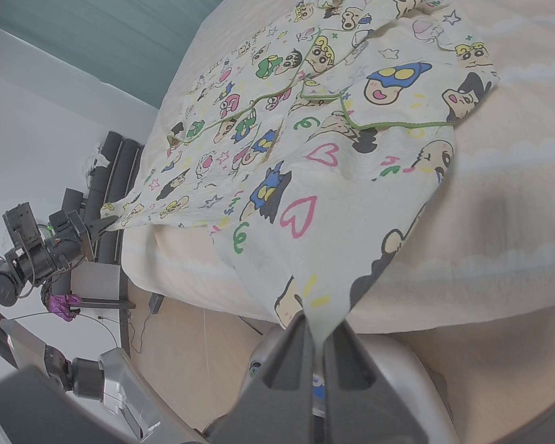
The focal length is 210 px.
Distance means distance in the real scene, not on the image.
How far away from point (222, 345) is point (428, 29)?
1188 millimetres

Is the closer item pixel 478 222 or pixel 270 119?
pixel 478 222

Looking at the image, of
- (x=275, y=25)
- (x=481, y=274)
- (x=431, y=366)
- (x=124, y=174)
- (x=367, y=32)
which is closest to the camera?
(x=481, y=274)

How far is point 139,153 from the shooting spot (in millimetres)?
1874

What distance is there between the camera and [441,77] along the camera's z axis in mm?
105

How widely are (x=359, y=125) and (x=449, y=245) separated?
4.18 inches

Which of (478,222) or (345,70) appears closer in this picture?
(478,222)

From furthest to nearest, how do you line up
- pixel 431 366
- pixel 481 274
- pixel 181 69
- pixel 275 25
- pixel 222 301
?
pixel 181 69, pixel 431 366, pixel 275 25, pixel 222 301, pixel 481 274

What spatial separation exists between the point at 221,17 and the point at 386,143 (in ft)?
3.54

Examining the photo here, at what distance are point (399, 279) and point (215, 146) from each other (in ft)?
0.94

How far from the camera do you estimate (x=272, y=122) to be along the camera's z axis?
220 millimetres

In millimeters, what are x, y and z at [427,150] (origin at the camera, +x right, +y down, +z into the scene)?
(87, -41, 98)

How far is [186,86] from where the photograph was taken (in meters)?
0.58

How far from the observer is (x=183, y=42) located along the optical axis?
1.29m

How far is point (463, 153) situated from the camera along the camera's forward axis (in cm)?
11.0

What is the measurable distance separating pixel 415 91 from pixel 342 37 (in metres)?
0.15

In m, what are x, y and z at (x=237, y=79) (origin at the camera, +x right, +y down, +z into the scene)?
(-0.080, -0.253, 0.328)

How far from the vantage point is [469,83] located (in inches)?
3.84

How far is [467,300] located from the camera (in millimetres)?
104

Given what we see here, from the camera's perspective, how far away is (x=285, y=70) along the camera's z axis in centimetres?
24.9

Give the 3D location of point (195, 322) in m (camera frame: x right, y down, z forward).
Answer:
(-0.461, 0.552, 1.083)

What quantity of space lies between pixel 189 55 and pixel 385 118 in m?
1.04

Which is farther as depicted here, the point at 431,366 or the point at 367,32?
the point at 431,366
